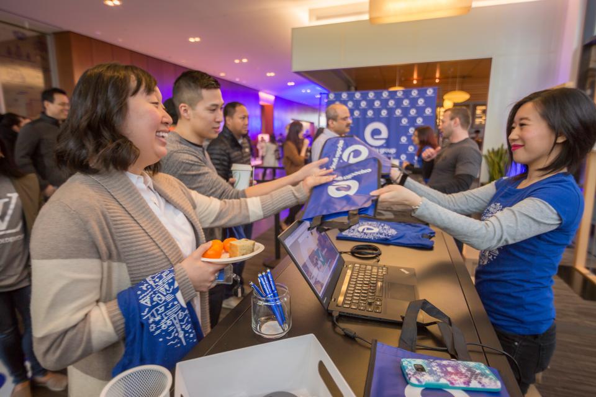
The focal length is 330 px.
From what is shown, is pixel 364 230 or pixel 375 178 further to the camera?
pixel 364 230

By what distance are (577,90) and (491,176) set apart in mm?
3802

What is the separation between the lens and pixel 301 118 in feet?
54.5

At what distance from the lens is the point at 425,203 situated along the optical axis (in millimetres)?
1151

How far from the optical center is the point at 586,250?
3.92m

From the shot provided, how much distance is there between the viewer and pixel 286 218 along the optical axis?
4.66 metres

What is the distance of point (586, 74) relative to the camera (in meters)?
3.60

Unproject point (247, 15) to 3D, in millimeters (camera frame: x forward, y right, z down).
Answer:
(4801, -747, -2699)

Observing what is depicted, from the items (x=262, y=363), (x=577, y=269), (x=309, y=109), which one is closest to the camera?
(x=262, y=363)

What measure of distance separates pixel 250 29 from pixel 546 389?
5717 mm

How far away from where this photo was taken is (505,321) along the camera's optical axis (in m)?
1.13

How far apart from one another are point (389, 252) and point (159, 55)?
7.54 m

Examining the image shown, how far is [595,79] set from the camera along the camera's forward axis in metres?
3.46

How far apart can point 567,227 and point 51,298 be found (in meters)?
1.51

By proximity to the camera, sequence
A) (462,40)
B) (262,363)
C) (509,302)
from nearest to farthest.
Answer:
(262,363) < (509,302) < (462,40)

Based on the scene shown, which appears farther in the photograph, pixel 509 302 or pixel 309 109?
pixel 309 109

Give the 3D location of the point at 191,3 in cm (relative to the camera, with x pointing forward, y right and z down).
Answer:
(433, -142, -260)

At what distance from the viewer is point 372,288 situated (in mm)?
1052

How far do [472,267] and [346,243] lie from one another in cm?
226

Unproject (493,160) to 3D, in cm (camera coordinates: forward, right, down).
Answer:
(438, 264, -51)

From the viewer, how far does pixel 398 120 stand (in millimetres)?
4457

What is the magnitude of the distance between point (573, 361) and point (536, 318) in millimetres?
1631
